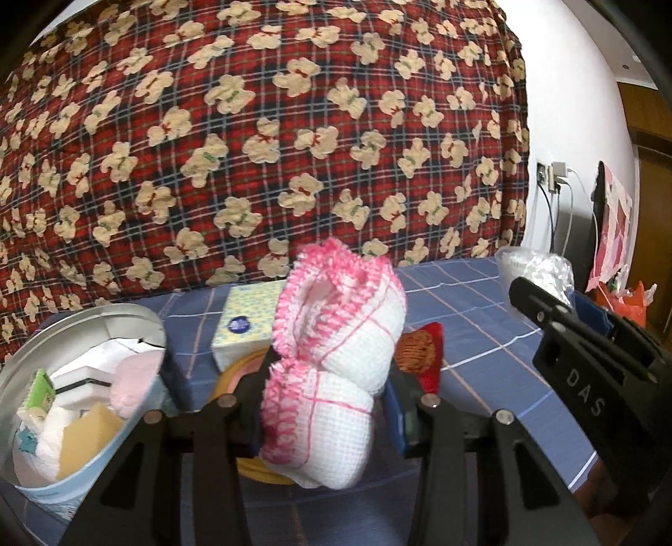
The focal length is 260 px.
How much larger is the depth of the spot at column 192, row 255 than that of the spot at column 117, row 305? Report lengths in centimetres. Answer: ~14.9 cm
How much larger is the depth of the spot at column 478, row 287 than that of the spot at column 312, row 446? Report lengths in centimetres. Answer: ~35.3 cm
How much larger is the depth of the spot at column 468, row 230 than that of the spot at column 460, row 123? Report lengths in centimetres. Answer: ~11.9 cm
Report the point-to-point distance between the spot at column 192, row 255 and the spot at column 478, row 287. Report lengths in centimetres. Answer: ~51.8 cm
Range to the spot at column 306, row 192? Report lengths in centimetres. Answer: ~41.0 cm
how far apart the spot at column 312, row 446 and the spot at column 460, row 123
Report lengths in centimetres. Answer: ~61.6 cm
